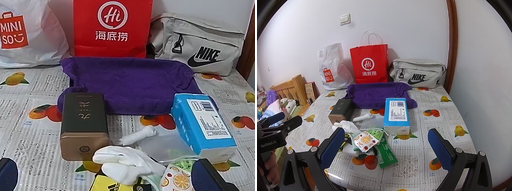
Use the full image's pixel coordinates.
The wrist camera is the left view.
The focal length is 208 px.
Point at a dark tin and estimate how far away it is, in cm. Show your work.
Location: (84, 124)
Opposite edges: (61, 127), (107, 127)
Apparent size = 107 - 61 = 46 px
Actual size: about 7.8 cm
Depth = focal length * actual size / apparent size = 208 * 7.8 / 46 = 35.3 cm
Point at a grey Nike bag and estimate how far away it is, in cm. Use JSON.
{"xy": [199, 44], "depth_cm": 60.0}
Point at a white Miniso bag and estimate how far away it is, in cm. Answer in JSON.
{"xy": [16, 18], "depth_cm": 47.0}
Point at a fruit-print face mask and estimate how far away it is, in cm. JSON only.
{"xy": [176, 185], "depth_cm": 27.7}
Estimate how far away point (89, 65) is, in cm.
59.5
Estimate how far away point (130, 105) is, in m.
0.445
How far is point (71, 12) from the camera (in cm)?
66.3
